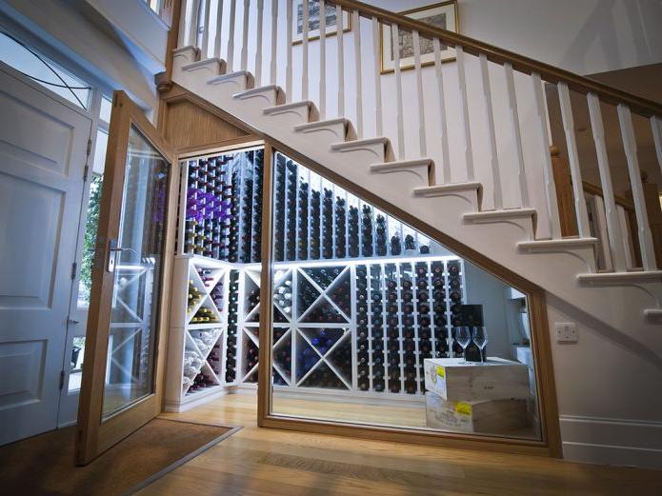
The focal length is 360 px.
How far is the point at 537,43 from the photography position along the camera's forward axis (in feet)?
9.80

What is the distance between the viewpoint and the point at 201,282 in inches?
123

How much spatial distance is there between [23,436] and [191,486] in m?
1.27

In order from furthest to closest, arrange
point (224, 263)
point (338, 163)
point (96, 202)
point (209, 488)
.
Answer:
1. point (224, 263)
2. point (96, 202)
3. point (338, 163)
4. point (209, 488)

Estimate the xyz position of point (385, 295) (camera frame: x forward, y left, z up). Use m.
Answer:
(2.67, -0.40, -0.35)

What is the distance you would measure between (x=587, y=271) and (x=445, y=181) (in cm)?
83

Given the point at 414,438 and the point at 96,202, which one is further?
the point at 96,202

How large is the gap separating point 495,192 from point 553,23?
81.6 inches

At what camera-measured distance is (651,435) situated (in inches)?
66.6

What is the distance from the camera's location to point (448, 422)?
6.91ft

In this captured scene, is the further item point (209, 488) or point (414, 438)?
point (414, 438)

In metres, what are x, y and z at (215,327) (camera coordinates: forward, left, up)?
(3.32, 1.06, -0.73)

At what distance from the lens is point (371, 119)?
10.5 feet

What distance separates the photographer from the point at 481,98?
9.82 ft

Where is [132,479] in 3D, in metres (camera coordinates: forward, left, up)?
(1.58, 0.87, -1.01)

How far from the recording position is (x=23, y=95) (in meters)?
2.14

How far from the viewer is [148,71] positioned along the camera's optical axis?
2.86 m

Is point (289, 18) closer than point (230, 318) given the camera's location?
Yes

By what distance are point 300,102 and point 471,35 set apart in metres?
1.84

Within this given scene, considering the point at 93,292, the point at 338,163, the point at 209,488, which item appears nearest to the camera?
the point at 209,488

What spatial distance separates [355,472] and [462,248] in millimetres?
1273

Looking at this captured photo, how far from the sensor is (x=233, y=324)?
3545mm

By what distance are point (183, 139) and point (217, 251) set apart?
1080 mm
